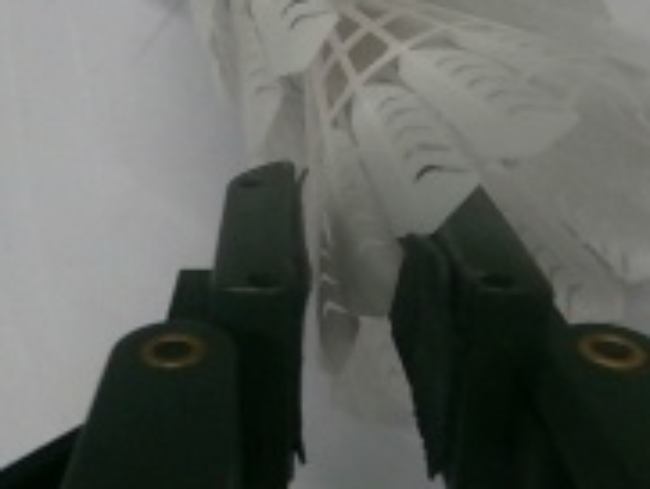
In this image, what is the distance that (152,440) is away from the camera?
6.1 centimetres

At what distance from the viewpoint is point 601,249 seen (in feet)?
0.380

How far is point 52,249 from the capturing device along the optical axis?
0.155 metres

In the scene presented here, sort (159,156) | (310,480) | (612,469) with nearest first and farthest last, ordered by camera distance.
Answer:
(612,469), (310,480), (159,156)

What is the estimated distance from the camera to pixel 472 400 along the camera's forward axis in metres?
0.078

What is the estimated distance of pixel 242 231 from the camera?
3.45 inches

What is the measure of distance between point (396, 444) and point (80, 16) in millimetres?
120

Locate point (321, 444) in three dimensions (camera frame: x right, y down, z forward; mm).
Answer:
(-1, 32, 129)

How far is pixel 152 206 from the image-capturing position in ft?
0.507

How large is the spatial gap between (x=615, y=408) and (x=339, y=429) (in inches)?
2.48

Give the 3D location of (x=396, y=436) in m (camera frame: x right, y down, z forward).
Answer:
(0.011, 0.031, 0.127)

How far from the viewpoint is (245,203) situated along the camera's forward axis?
3.70 inches

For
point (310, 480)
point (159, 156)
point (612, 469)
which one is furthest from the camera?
point (159, 156)

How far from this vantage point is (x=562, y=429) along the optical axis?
0.226 feet

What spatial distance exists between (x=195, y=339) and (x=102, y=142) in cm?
10.1

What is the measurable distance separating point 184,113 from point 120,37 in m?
0.028

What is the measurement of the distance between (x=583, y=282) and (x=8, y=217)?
11.3 cm

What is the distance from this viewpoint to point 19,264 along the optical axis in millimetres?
155

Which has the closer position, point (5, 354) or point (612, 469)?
point (612, 469)

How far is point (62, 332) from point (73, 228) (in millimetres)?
22

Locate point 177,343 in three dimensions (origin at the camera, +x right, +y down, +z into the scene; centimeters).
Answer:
(-1.4, 0.9, 7.4)
